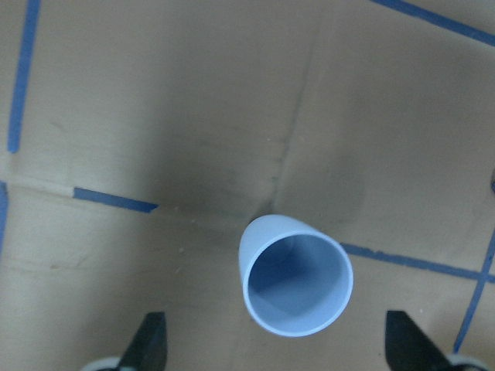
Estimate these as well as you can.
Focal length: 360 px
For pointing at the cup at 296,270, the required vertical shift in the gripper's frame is down.
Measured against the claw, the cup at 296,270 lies right.
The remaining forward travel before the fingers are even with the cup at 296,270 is 163 mm.
